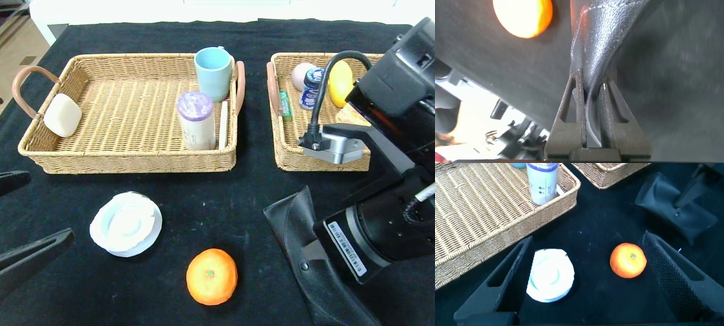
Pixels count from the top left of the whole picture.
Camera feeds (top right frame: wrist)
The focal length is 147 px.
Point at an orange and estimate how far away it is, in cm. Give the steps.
Position in the image: (523, 16)
Endpoints: (498, 19), (551, 19)
Apparent span = 551 - 498 = 53 px
Actual span: about 7.0 cm
Depth = focal length * actual span / apparent span = 147 * 7.0 / 53 = 19.4 cm
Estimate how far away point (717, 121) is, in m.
0.210
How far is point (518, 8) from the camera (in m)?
0.178
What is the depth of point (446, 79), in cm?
44.0
